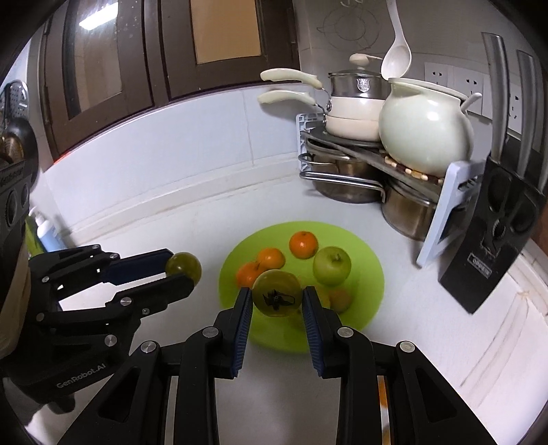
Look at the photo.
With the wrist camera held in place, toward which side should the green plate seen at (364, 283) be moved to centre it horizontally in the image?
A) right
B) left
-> B
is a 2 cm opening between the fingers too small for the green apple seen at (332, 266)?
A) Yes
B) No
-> A
